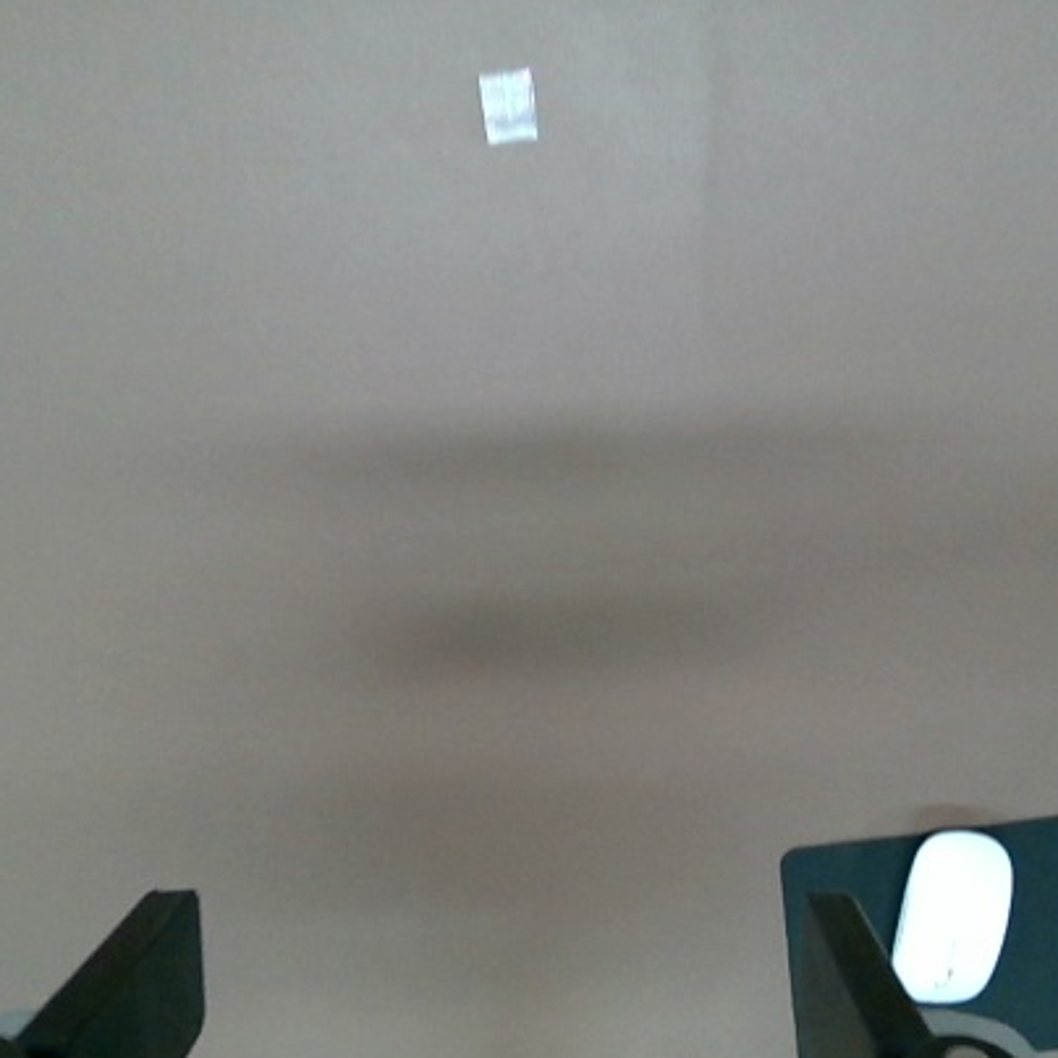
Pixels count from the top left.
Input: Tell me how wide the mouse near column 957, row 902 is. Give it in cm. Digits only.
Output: 6.1
